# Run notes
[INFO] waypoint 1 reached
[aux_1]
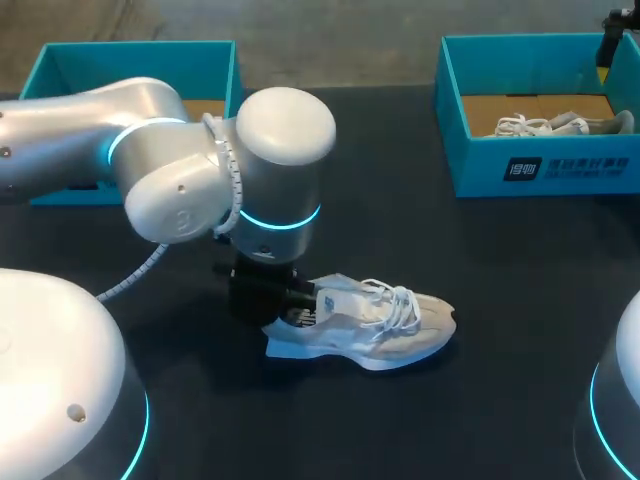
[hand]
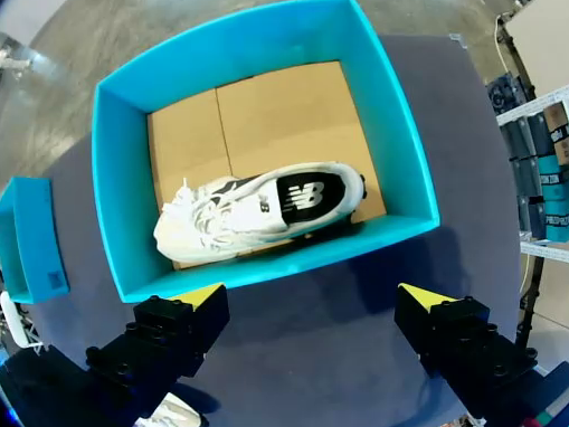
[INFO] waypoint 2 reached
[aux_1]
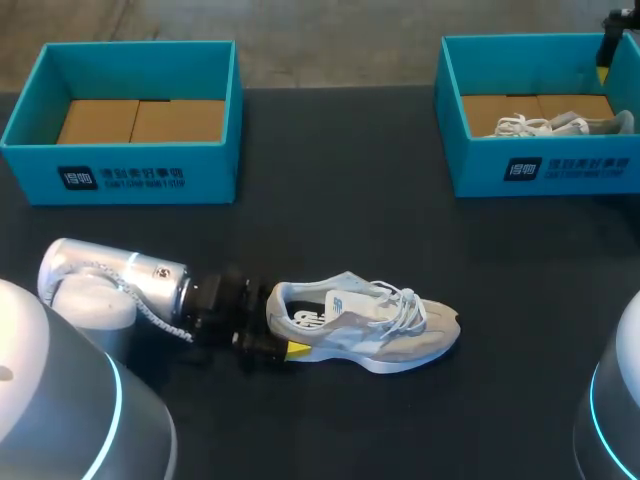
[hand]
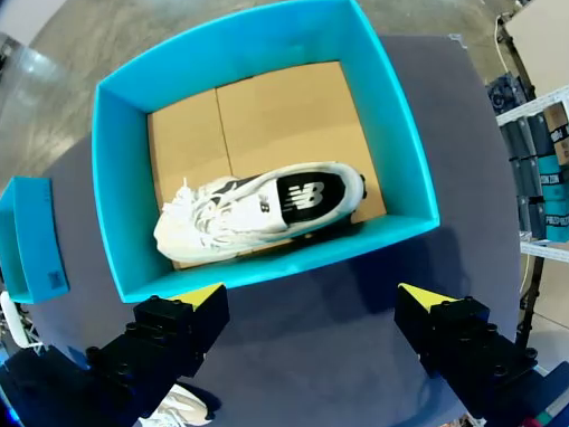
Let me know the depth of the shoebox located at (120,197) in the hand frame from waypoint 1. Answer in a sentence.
The shoebox located at (120,197) in the hand frame from waypoint 1 sits 26.9 cm from the camera.
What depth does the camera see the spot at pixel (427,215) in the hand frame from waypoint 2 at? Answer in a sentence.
Along the camera's viewing axis, the spot at pixel (427,215) in the hand frame from waypoint 2 is 20.6 cm out.
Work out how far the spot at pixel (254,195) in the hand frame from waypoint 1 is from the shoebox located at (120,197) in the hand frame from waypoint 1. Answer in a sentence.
The spot at pixel (254,195) in the hand frame from waypoint 1 and the shoebox located at (120,197) in the hand frame from waypoint 1 are 19.9 cm apart.
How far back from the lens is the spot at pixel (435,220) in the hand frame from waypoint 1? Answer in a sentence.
The scene depth at the spot at pixel (435,220) in the hand frame from waypoint 1 is 19.6 cm.
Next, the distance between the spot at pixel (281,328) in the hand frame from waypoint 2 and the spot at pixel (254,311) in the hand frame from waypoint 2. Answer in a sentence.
The estimated distance from the spot at pixel (254,311) in the hand frame from waypoint 2 to the spot at pixel (281,328) in the hand frame from waypoint 2 is 5.2 cm.
